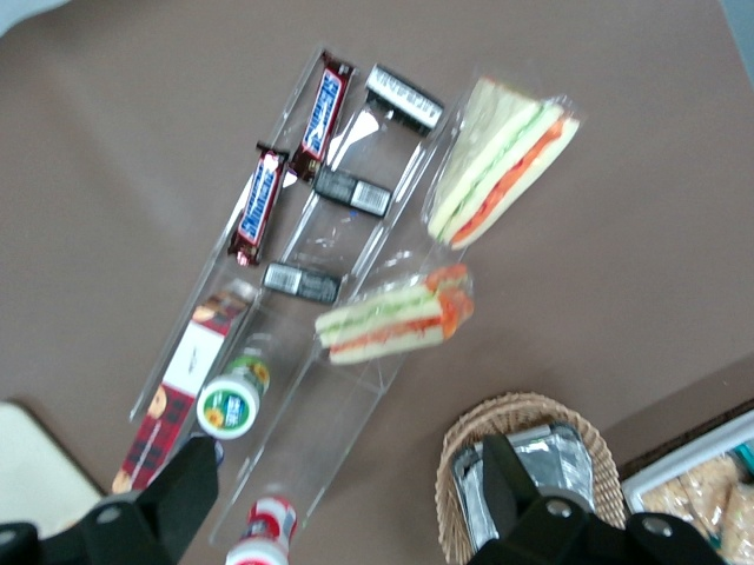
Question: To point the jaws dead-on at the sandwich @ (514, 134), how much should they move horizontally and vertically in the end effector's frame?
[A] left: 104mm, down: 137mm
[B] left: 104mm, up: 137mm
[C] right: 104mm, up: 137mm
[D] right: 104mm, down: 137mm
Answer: C

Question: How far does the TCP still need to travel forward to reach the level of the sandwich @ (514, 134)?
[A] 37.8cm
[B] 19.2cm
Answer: B

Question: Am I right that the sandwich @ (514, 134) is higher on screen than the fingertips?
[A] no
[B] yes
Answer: B

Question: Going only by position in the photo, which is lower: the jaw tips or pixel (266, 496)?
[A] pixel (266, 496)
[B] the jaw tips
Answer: A

